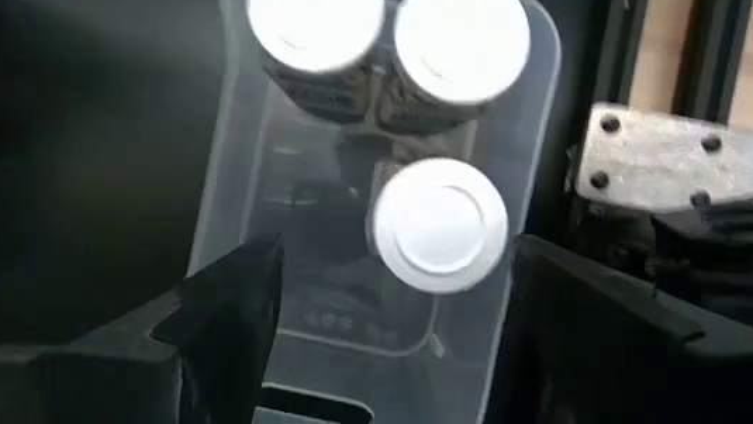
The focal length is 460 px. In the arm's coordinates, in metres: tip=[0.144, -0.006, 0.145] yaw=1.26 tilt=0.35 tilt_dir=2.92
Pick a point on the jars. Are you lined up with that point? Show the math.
Jars: pixel (441, 223)
Where the gripper would land: (395, 228)
Gap right in the picture ≈ 0.014 m
Gap up in the picture ≈ 0.001 m
Picture right, in the arm's axes = (cos(yaw), sin(yaw)) = (cos(1.26), sin(1.26)) = (0.306, 0.952)
Picture up, in the arm's axes = (-sin(yaw), cos(yaw)) = (-0.952, 0.306)
Move = gap right * picture right + gap up * picture up = 0.014 * (0.306, 0.952) + 0.001 * (-0.952, 0.306) = (0.003, 0.014) m
Target = tip + move = (0.144, -0.006) + (0.003, 0.014) = (0.147, 0.008) m
Length of the move = sqrt(0.003^2 + 0.014^2) = 0.014 m
Lined up (within 0.02 m)? 0.014 < 0.02, so yes
